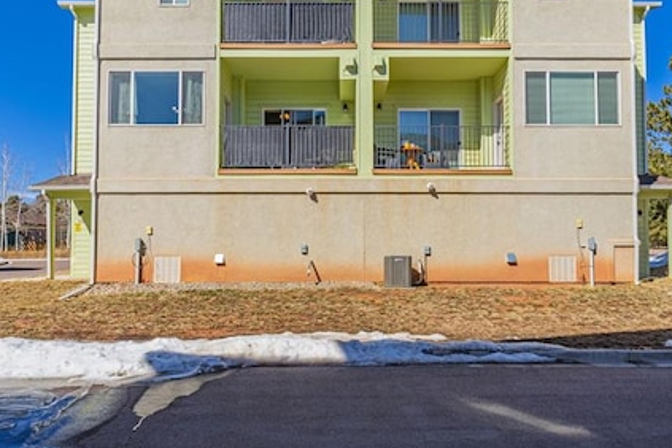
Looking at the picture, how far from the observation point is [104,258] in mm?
15282

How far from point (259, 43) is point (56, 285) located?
28.2ft

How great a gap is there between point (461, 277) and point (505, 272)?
110cm

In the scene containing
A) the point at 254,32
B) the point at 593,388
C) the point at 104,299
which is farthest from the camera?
the point at 254,32

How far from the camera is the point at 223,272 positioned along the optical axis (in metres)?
15.2

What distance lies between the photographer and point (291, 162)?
15766 mm

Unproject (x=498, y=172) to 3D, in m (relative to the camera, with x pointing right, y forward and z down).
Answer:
(4.05, 15.12, -1.29)

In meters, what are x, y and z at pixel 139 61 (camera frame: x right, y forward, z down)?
(-4.92, 15.45, -4.08)

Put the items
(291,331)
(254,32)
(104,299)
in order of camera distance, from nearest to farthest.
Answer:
(291,331) → (104,299) → (254,32)

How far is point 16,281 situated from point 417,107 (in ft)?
42.2

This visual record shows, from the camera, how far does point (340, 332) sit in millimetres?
9928

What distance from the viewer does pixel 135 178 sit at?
15.2 m

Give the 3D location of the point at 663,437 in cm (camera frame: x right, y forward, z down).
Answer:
(273, 508, 178)

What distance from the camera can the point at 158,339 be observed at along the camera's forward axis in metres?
9.35

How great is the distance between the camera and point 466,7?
17.3 m

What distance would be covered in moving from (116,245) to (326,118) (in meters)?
6.58

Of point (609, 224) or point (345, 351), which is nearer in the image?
point (345, 351)

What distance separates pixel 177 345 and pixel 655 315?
8.47 metres

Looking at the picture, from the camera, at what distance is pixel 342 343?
8.77m

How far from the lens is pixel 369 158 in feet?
50.0

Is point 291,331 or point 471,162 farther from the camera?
point 471,162

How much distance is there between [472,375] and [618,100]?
10640 millimetres

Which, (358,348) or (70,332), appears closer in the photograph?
(358,348)
